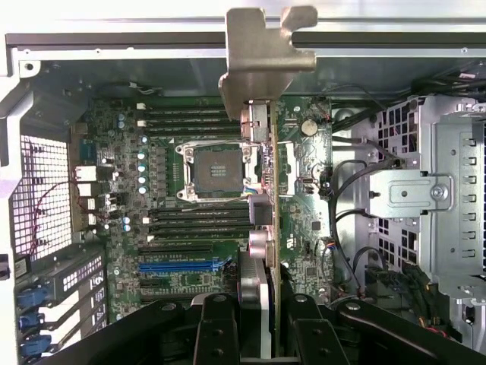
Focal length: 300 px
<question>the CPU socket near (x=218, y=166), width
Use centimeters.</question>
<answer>About 8.5 centimeters.</answer>
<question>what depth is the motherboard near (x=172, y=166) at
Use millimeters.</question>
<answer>Depth: 364 millimeters.</answer>
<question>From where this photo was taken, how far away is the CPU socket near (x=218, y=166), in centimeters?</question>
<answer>The depth is 36.4 centimeters.</answer>
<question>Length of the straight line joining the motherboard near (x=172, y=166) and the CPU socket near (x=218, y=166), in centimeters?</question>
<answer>5.5 centimeters or so.</answer>
